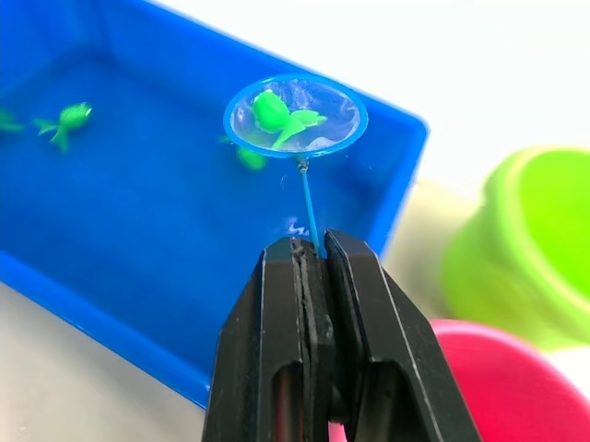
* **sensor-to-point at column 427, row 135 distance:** 221 mm.
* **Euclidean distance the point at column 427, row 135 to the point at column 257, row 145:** 110 mm.
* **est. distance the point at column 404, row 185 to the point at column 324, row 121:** 59 mm.
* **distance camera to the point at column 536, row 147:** 196 mm.
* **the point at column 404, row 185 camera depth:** 203 mm.
